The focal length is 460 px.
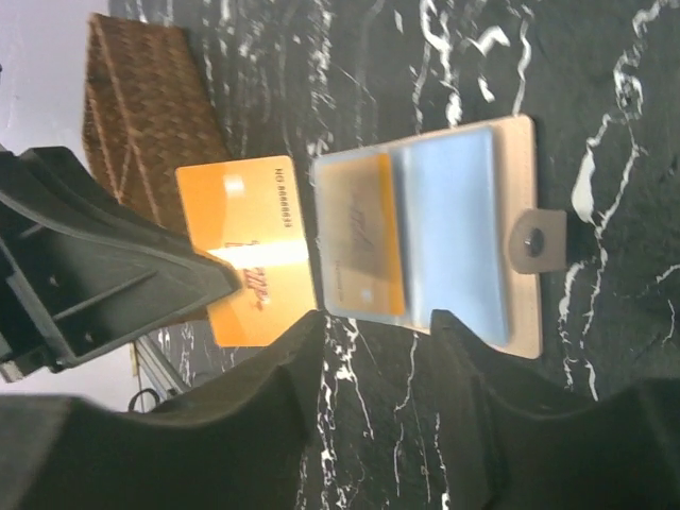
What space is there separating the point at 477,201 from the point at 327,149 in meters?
0.135

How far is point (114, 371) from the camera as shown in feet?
3.003

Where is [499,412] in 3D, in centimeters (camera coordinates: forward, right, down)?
(6.2, 2.2, 2.2)

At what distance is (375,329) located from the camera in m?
0.289

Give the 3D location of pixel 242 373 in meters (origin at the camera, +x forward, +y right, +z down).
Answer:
(0.094, -0.019, 0.024)

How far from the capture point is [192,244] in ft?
0.708

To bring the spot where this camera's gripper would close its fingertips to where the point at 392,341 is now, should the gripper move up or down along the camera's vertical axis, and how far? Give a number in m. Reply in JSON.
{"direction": "down", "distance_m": 0.033}

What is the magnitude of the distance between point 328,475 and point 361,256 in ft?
0.672

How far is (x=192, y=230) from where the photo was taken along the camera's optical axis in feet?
0.701

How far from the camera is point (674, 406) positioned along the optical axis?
1.21 inches

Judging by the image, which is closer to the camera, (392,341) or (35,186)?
(35,186)

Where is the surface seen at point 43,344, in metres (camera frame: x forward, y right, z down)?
(0.220, -0.134, 0.041)

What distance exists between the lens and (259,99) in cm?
37.2

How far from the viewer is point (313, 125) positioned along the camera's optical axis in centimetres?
31.4

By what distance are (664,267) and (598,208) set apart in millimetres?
31

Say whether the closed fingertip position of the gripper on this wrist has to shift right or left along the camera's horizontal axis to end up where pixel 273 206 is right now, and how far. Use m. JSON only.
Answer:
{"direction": "left", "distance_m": 0.034}

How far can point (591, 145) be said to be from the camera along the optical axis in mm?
164

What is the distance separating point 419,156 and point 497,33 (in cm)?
6.3

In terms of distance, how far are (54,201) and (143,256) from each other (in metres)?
0.047

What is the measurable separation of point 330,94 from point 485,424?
271 mm

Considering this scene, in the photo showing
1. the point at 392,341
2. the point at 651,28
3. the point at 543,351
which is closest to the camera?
the point at 651,28

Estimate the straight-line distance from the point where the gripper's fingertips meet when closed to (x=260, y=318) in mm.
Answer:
77

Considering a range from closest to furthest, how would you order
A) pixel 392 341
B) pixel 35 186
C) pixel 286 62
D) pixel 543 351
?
pixel 543 351 → pixel 35 186 → pixel 392 341 → pixel 286 62

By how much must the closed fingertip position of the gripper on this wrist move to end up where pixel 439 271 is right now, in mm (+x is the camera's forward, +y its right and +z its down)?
(73, 42, -11)

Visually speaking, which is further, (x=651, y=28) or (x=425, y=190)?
(x=425, y=190)

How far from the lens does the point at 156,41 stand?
0.457 metres

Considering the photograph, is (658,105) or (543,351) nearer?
(658,105)
